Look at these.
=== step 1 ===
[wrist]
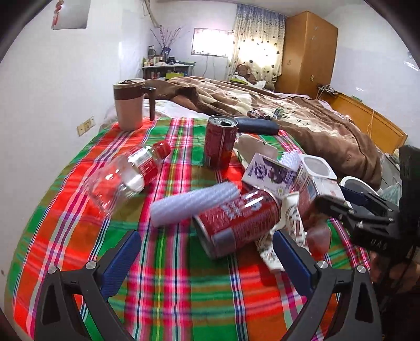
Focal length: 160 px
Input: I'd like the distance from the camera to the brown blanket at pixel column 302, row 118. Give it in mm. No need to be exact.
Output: 966 mm
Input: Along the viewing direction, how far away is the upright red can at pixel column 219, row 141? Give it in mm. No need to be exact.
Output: 245 mm
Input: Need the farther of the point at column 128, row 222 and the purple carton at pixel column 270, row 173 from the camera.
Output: The purple carton at pixel column 270, row 173
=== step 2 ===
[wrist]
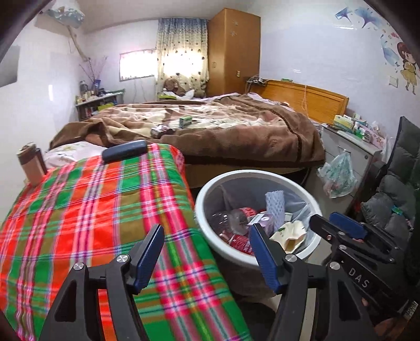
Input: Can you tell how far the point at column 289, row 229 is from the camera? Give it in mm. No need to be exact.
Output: 284 mm
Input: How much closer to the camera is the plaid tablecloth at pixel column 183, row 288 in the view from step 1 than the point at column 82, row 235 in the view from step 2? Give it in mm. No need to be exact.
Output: 67 mm
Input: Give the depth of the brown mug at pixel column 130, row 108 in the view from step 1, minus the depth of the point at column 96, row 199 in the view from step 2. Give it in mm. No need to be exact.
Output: 68 mm
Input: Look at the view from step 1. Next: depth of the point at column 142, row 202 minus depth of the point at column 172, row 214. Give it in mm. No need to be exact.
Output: 36 mm
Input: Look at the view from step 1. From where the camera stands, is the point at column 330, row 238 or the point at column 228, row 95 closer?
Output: The point at column 330, row 238
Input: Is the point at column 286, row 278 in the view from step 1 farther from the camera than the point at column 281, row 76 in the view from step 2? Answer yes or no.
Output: No
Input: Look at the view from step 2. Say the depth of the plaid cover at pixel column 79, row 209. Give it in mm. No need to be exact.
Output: 243 mm
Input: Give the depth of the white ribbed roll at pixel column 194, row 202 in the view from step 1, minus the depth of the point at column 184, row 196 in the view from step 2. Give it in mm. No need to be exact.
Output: -121 mm
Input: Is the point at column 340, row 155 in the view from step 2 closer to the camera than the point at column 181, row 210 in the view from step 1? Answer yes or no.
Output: No
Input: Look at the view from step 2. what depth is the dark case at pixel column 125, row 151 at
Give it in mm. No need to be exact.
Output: 414 mm
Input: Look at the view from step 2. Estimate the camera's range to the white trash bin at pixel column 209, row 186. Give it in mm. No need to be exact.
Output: 317 mm
